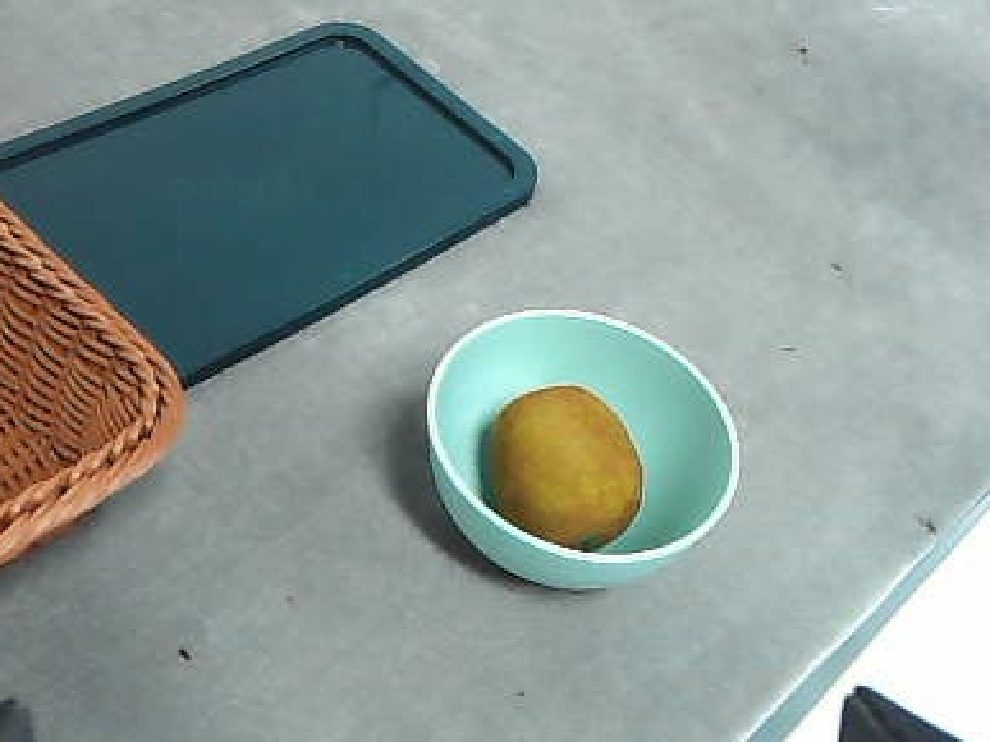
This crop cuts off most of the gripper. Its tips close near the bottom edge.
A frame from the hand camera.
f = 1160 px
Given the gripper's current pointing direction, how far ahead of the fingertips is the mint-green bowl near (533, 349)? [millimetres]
354

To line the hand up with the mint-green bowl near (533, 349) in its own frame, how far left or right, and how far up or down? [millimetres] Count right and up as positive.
[37, -58]

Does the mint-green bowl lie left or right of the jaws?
right

